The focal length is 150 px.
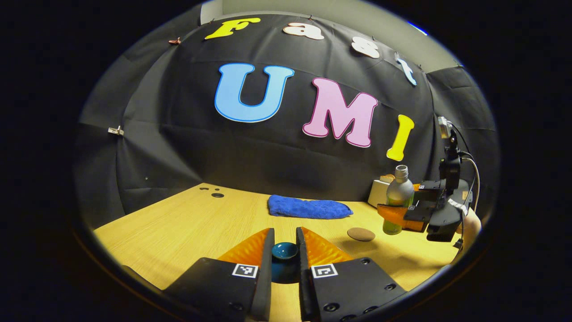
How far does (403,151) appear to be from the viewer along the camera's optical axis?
0.657 m

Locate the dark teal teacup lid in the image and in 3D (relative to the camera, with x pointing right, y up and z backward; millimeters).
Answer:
(285,251), at (0, -82, -102)

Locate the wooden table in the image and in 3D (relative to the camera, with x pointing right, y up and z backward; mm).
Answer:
[192, 223], at (-247, -174, -292)

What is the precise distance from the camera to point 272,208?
0.496 m

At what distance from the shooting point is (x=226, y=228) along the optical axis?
32.7cm

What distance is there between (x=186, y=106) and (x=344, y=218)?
0.884 metres

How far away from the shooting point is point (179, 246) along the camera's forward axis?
7.29 inches

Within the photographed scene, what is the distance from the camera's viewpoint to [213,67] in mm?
454

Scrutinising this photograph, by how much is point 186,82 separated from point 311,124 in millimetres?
652

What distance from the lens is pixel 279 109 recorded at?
1.857 feet

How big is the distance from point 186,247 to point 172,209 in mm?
201

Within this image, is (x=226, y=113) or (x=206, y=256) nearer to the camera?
(x=206, y=256)

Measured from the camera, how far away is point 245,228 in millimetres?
353

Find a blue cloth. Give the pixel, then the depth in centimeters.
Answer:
(308, 208), 53.4 centimeters

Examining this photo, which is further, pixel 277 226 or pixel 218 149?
pixel 218 149

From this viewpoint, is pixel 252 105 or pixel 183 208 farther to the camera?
pixel 252 105

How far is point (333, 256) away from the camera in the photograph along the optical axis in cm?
7.7

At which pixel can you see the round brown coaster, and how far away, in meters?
(361,234), 0.366 meters

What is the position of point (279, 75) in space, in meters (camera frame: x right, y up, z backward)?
(-0.025, 0.456, -0.518)

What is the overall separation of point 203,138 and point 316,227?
0.607 metres

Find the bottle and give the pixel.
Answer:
(399,190)

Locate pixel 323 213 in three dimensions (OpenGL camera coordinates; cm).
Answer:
(14.6, -20.8, -51.5)
